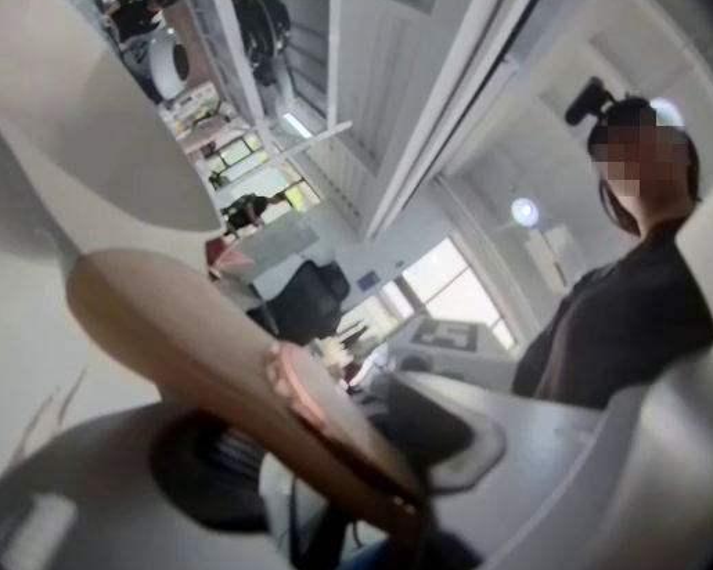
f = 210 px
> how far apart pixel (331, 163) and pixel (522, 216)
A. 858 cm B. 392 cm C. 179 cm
B
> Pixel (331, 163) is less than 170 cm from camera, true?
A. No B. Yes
A
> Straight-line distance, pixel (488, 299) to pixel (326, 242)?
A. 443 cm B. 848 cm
A
